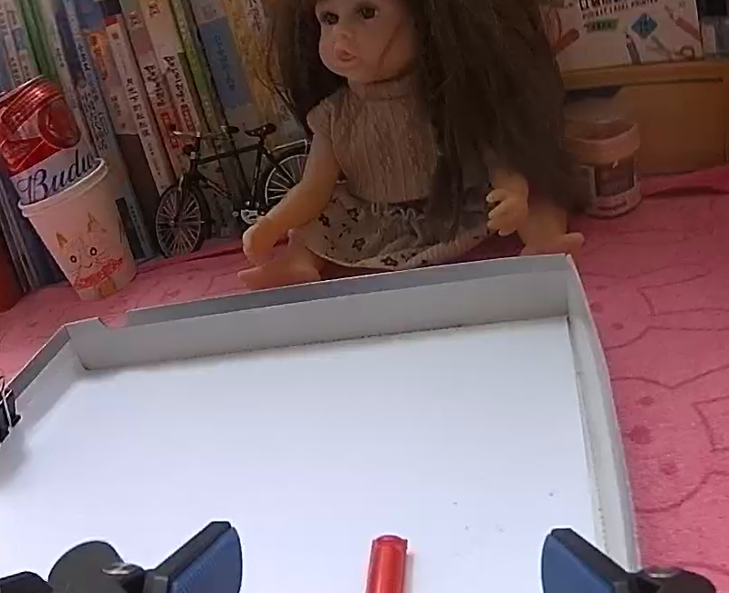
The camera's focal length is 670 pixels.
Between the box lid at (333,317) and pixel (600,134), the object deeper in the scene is pixel (600,134).
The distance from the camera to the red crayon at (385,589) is 202 millimetres.
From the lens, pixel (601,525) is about 213 millimetres away.
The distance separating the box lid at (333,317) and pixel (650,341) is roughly 164 millimetres.
